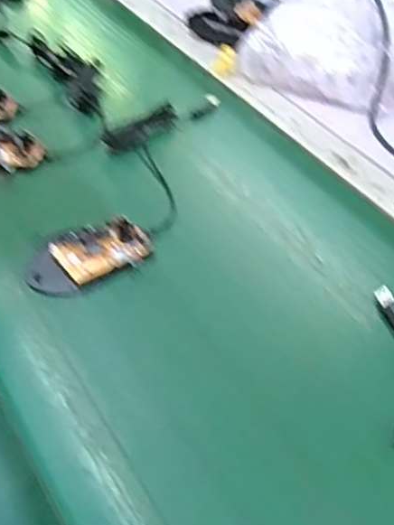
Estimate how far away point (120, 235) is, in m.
0.601
